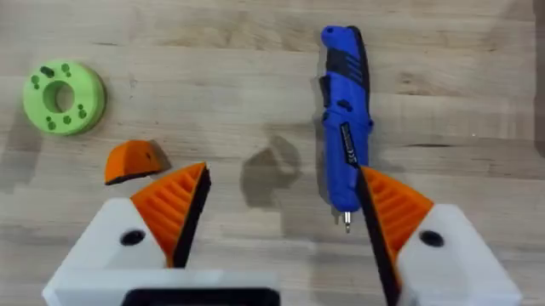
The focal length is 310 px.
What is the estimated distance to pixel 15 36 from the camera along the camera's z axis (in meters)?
0.385

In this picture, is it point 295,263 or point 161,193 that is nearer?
point 161,193

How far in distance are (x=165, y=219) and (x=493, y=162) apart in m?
0.382

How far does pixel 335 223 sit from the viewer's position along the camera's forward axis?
1.226ft

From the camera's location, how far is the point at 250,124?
0.376 meters

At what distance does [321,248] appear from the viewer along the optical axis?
375 millimetres

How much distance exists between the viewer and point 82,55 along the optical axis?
38.2cm

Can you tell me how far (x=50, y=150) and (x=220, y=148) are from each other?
21.1 centimetres

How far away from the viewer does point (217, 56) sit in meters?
0.376

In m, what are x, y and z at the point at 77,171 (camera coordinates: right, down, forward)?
(-0.245, 0.028, 0.383)

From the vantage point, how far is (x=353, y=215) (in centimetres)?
37.3

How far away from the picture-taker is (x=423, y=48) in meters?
0.367

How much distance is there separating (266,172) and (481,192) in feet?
0.839

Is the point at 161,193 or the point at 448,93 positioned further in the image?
the point at 448,93

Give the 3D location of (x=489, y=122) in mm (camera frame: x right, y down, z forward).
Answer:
(251, -30, 366)

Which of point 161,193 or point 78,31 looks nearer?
point 161,193

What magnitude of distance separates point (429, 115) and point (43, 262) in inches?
19.87

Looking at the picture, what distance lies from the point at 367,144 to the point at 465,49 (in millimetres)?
169

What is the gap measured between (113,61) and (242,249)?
0.278 metres

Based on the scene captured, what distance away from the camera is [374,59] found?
14.55 inches

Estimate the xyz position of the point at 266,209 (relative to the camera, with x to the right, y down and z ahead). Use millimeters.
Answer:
(-12, 74, 376)
